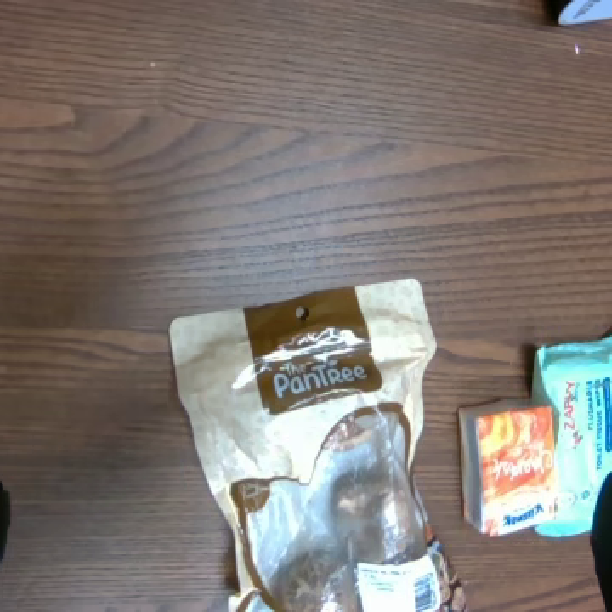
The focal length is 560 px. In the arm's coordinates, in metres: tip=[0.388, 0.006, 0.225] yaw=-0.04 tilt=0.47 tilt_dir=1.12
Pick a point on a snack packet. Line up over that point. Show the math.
Snack packet: pixel (298, 368)
Where the gripper would land: (209, 355)
Offset right in the image ≈ 0.048 m
Offset up in the image ≈ -0.006 m
Image right, in the arm's axes = (cos(yaw), sin(yaw)) = (cos(-0.04), sin(-0.04)) = (0.999, -0.040)
Image up, in the arm's axes = (-sin(yaw), cos(yaw)) = (0.040, 0.999)
Move = offset right * image right + offset up * image up = 0.048 * (0.999, -0.040) + (-0.006) * (0.040, 0.999) = (0.048, -0.008) m
Target = tip + move = (0.388, 0.006) + (0.048, -0.008) = (0.436, -0.002) m
Length of the move = sqrt(0.048^2 + (-0.008)^2) = 0.049 m
Lined up before the move (within 0.02 m)? 0.049 >= 0.02, so no
